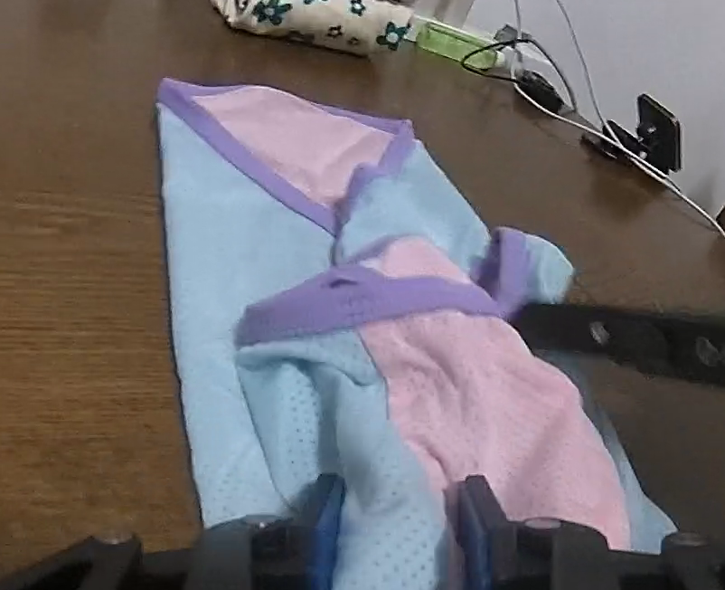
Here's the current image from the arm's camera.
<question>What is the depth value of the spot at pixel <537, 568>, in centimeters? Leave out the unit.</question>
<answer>9.8</answer>
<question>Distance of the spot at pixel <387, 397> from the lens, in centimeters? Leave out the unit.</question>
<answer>17.9</answer>
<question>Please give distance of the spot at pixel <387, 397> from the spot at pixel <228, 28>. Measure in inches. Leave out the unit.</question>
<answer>17.3</answer>
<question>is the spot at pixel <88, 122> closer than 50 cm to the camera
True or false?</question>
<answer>True.</answer>
